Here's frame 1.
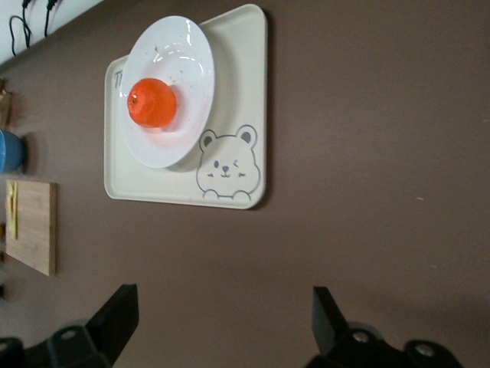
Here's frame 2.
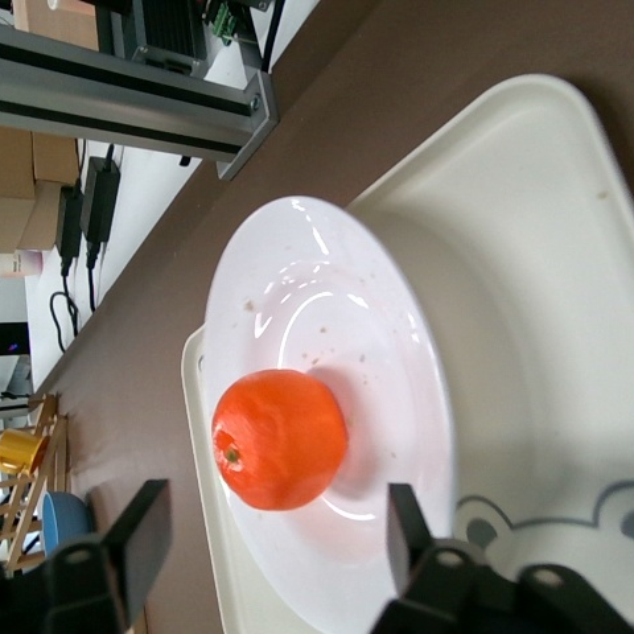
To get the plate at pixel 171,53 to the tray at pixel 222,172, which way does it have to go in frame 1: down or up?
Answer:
down
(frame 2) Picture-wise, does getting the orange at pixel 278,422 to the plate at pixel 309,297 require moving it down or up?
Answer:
up
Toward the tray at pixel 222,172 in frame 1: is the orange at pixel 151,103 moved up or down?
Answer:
down
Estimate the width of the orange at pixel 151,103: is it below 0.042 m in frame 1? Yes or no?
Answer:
No.
